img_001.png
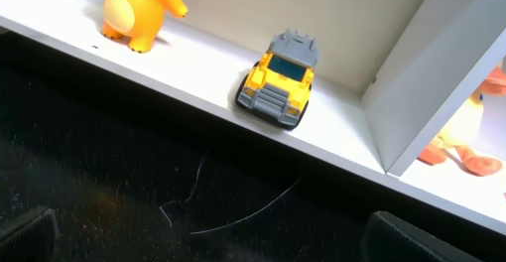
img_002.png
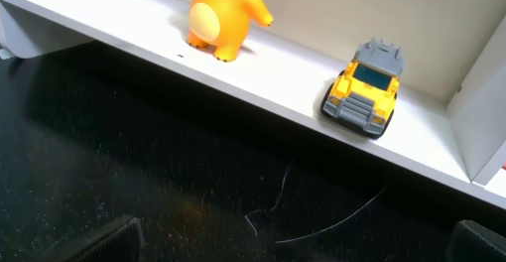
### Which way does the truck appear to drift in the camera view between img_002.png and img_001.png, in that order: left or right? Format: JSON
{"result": "left"}

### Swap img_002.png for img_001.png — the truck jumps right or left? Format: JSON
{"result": "left"}

